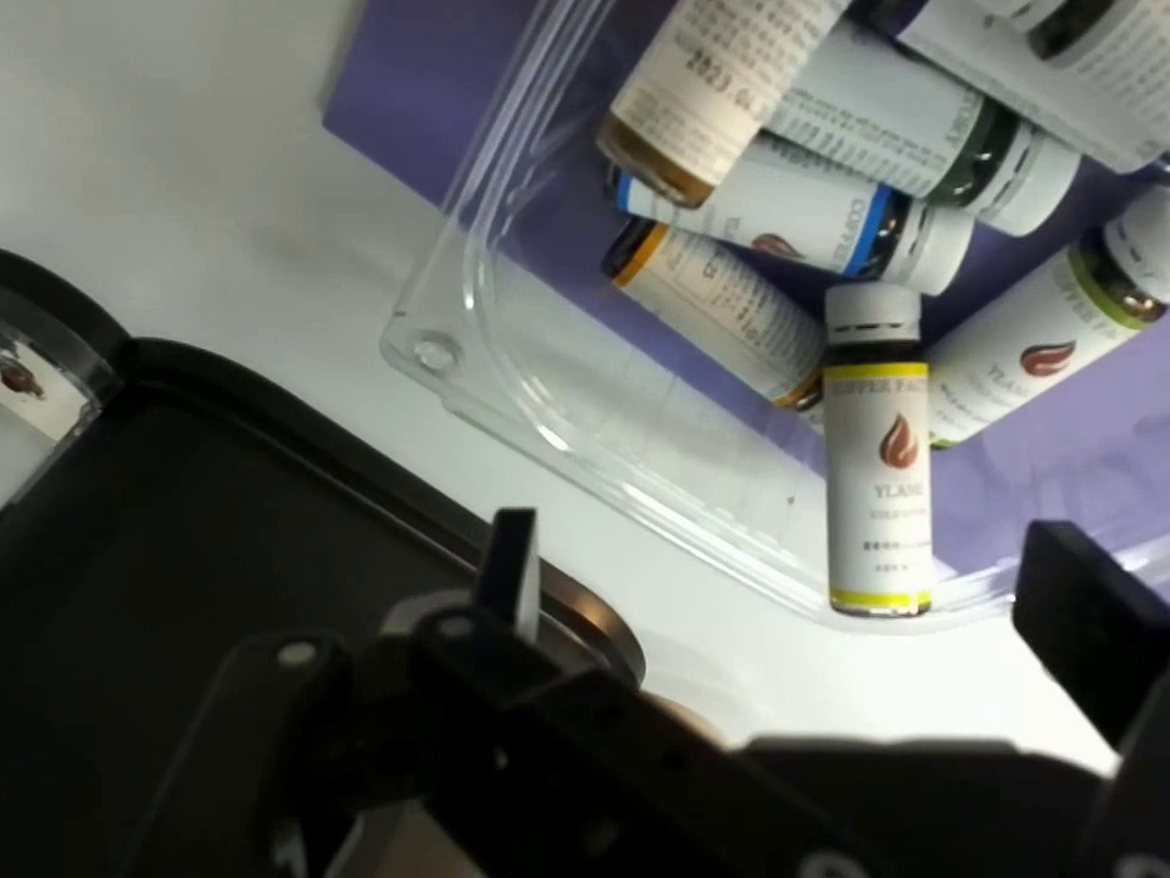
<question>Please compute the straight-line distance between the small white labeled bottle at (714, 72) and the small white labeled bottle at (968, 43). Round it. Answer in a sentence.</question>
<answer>The distance from the small white labeled bottle at (714, 72) to the small white labeled bottle at (968, 43) is 4 cm.</answer>
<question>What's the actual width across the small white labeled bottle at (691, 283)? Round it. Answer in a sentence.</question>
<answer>Width-wise, the small white labeled bottle at (691, 283) comes in at 2 cm.</answer>
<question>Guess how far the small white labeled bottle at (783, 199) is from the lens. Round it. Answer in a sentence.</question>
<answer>The depth of the small white labeled bottle at (783, 199) is 19 cm.</answer>
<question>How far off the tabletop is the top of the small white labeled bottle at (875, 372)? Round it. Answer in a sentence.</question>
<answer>Measured up from the tabletop, the highest point of the small white labeled bottle at (875, 372) is at 7 cm.</answer>
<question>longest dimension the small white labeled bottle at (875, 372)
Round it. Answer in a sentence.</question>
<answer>The estimate for the length of the small white labeled bottle at (875, 372) is 8 cm.</answer>
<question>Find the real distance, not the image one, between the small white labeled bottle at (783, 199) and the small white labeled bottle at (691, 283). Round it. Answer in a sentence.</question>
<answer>The straight-line distance between the small white labeled bottle at (783, 199) and the small white labeled bottle at (691, 283) is 3 cm.</answer>
